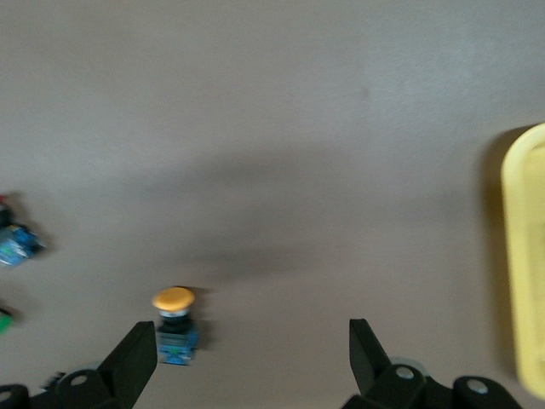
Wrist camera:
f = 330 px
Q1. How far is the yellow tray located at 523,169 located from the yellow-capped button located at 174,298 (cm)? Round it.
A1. 36 cm

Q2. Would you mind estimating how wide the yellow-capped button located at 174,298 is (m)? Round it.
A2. 0.04 m

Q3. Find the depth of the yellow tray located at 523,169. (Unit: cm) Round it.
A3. 29 cm

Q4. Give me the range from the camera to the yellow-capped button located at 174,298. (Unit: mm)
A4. 347 mm

